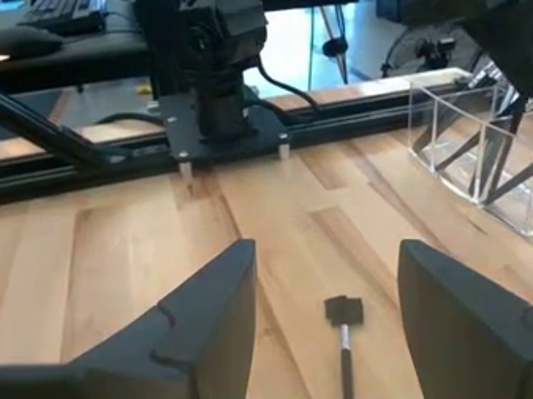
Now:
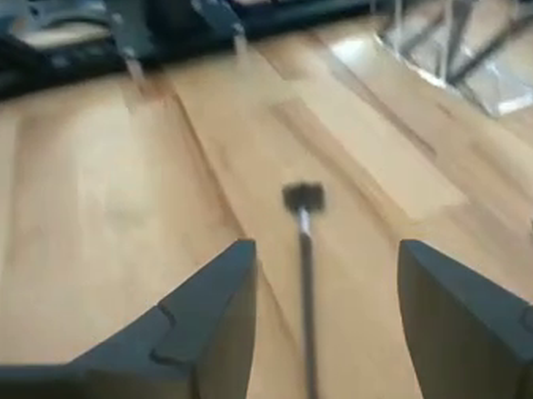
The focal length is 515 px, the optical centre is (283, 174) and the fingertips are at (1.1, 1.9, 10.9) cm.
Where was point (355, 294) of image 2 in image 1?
out of view
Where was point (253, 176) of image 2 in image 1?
[295, 284]
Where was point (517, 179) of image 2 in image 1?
out of view
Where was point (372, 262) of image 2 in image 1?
[410, 382]
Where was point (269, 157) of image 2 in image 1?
[310, 265]
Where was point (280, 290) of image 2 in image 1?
out of view
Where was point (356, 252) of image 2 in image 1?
[394, 371]
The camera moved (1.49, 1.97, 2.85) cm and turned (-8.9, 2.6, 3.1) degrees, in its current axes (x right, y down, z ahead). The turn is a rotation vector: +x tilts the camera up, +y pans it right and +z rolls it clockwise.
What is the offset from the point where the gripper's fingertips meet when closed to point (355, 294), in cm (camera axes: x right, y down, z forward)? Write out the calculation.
Match in image 1: out of view, so can't triangulate
Depth: about 26.2 cm
Right of the camera = (x - centre x) * depth / focal length = (355 - 283) * 26.2 / 515 = 3.7 cm
Down from the camera = (y - centre y) * depth / focal length = (294 - 174) * 26.2 / 515 = 6.1 cm
Offset = (right, down, depth) - fingertips = (3.7, 6.1, 26.2) - (1.1, 1.9, 10.9) = (2.6, 4.2, 15.3) cm
Between the fingers? no
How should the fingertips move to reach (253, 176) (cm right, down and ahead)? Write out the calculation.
Match in image 1: (295, 284)
Lens distortion: small
With the camera's turn undone = (295, 284) rotated by (8.9, -2.6, -3.1) degrees = (275, 202)
Disparity in y = 202 - 176 = 26 px
Pixels from centre = 202 - 174 = 28 px
Depth = (focal length * move down - pixels from centre * move ahead) / disparity = (515 * 1.97 - 28 * 2.85) / 26 = (1014.55 - 79.8) / 26 = 934.75 / 26 = 36.0 cm
Right of the camera = (x - centre x) * depth / focal length = (253 - 283) * 36.0 / 515 = -2.1 cm
Down from the camera = (y - centre y) * depth / focal length = (176 - 174) * 36.0 / 515 = 0.1 cm
Offset = (right, down, depth) - fingertips = (-2.1, 0.1, 36.0) - (1.1, 1.9, 10.9) = (-3.2, -1.8, 25.1) cm
Between the fingers? no
